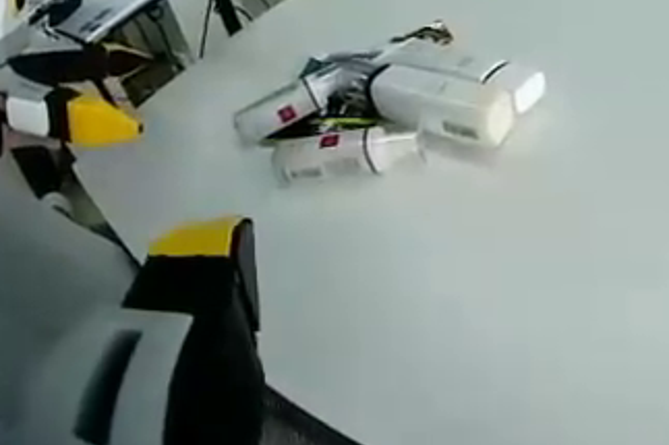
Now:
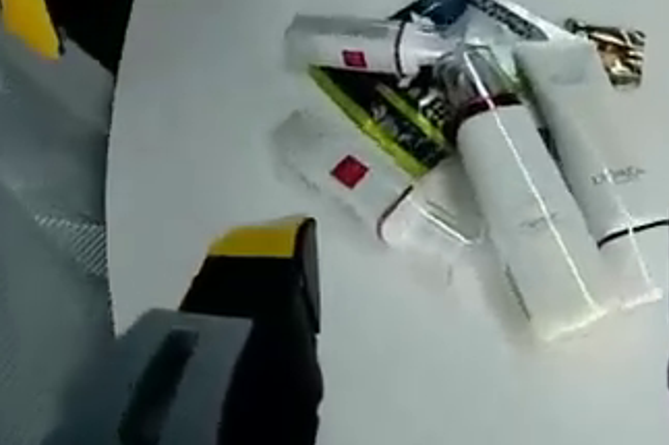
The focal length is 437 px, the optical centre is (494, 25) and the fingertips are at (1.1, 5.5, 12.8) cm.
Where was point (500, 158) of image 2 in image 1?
[401, 79]
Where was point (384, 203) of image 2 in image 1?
[359, 139]
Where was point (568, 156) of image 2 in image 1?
[437, 74]
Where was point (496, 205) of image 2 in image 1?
[416, 102]
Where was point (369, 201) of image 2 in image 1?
[351, 143]
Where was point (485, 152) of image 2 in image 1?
[392, 86]
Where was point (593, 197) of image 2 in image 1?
[463, 70]
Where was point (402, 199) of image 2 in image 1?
[367, 130]
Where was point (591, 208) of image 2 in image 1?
[465, 73]
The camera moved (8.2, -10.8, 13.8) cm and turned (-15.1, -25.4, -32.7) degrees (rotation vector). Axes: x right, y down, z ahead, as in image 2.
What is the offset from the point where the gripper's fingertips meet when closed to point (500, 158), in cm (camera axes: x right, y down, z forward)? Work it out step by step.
Match in image 1: (401, 79)
Lens distortion: small
Corrected for the turn = (401, 79) rotated by (15.1, 25.4, 32.7) degrees = (607, -37)
Disparity in y = -37 − 158 = -195 px
Pixels from centre = -37 − 25 = -62 px
Depth = (focal length × move down − pixels from centre × move ahead) ÷ disparity = (437 × (-10.8) − (-62) × 13.8) ÷ (-195) = (-4719.6 − (-855.6)) ÷ (-195) = -3864 ÷ (-195) = 19.8 cm
Right of the camera ≈ 0.3 cm
Down from the camera ≈ 6.2 cm
Offset = (right, down, depth) − fingertips = (0.3, 6.2, 19.8) − (1.1, 5.5, 12.8) = (-0.8, 0.7, 7.0) cm
Would the fingertips close on that exact spot? no
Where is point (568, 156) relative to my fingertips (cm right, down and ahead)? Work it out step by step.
Match in image 1: (437, 74)
Lens distortion: small
Corrected for the turn = (437, 74) rotated by (15.1, 25.4, 32.7) degrees = (641, -21)
Disparity in y = -21 − 156 = -177 px
Pixels from centre = -21 − 25 = -46 px
Depth = (focal length × move down − pixels from centre × move ahead) ÷ disparity = (437 × (-10.8) − (-46) × 13.8) ÷ (-177) = (-4719.6 − (-634.8)) ÷ (-177) = -4084.8 ÷ (-177) = 23.1 cm
Right of the camera ≈ 4.1 cm
Down from the camera ≈ 7.2 cm
Offset = (right, down, depth) − fingertips = (4.1, 7.2, 23.1) − (1.1, 5.5, 12.8) = (3.0, 1.7, 10.3) cm
Would the fingertips close on that exact spot? no
